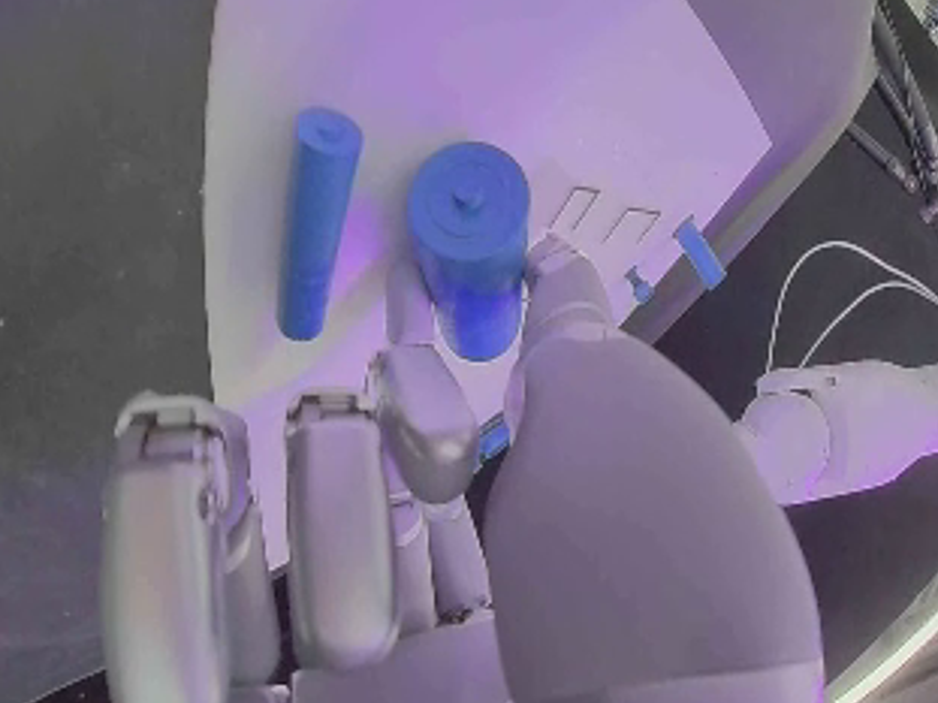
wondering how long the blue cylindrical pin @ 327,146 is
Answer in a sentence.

It's 4.8 cm long.

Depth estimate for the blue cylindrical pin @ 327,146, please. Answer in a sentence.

The camera is 6.9 cm from the blue cylindrical pin @ 327,146.

